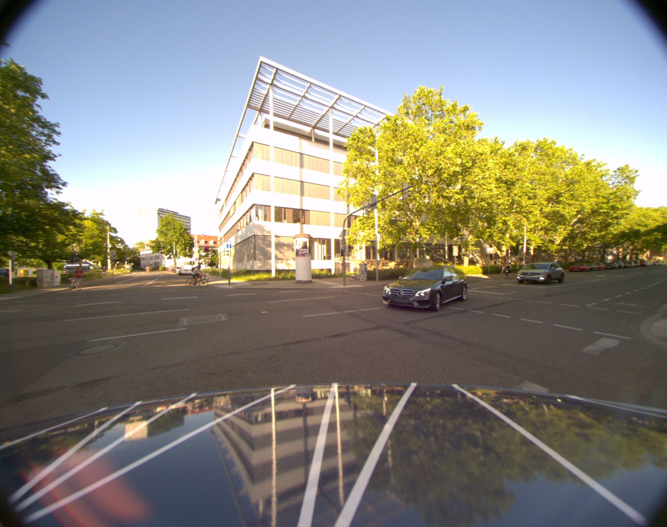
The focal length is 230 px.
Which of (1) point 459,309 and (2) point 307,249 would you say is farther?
(2) point 307,249

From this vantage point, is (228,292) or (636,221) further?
(636,221)

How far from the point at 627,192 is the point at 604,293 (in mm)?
36413

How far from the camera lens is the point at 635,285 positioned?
17.4m

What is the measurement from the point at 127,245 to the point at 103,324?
90024 millimetres

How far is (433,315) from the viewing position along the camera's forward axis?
7.72 m

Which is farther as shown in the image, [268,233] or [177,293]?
[268,233]

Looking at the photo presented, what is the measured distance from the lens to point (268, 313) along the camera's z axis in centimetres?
823

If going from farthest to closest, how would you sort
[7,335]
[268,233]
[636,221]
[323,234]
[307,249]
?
1. [636,221]
2. [323,234]
3. [268,233]
4. [307,249]
5. [7,335]

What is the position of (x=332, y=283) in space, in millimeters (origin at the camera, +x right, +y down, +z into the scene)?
(-162, 1481, 20452)

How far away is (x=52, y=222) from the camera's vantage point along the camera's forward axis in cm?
2084

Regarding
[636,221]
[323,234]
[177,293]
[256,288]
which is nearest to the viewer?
[177,293]

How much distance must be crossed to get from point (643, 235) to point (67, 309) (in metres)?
97.2

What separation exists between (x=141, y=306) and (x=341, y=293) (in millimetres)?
9538

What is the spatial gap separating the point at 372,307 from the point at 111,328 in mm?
8115

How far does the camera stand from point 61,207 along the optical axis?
20.4 metres

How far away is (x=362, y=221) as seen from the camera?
923 inches

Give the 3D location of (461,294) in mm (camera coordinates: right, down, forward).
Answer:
(4967, 1127, 9216)

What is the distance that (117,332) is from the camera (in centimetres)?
597

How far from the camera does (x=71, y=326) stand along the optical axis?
6.87 meters

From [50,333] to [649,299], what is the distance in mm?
23133

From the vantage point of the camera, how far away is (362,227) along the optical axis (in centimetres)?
2353

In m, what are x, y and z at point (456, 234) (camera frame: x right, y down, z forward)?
(15.71, -4.13, 30.32)
